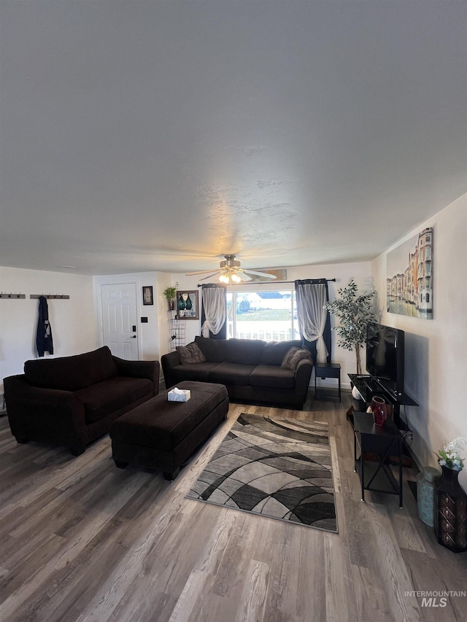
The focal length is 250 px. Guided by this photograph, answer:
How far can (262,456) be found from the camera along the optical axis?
2.64 metres

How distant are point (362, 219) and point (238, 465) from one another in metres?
2.53

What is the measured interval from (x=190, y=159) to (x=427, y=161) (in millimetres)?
1145

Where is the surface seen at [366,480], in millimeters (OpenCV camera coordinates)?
(1165, 1487, 2213)

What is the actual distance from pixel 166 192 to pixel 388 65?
1.14m

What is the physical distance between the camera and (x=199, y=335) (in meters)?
5.43

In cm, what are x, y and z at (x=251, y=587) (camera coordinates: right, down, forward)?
(10, 156, 143)

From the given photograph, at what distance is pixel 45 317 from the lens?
4.51 m

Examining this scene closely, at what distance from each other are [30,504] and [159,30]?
3.03 metres

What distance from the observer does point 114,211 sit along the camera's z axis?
69.8 inches

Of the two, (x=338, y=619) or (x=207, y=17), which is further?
(x=338, y=619)

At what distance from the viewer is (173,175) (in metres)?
1.30

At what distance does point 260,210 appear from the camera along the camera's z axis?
1.80 m

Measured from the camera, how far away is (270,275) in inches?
140

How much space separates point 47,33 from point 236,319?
15.7ft

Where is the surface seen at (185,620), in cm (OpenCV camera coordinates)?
(-24, 156, 128)

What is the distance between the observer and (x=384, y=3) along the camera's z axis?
551 mm

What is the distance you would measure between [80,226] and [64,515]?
2.27 m

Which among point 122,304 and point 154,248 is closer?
point 154,248

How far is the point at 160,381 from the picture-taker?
5281 mm

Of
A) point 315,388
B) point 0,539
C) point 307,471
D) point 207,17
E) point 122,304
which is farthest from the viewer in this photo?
point 122,304

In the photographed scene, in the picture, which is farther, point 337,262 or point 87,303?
point 87,303

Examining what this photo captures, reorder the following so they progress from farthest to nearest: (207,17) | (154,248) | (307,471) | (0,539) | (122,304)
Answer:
(122,304) > (154,248) > (307,471) > (0,539) > (207,17)
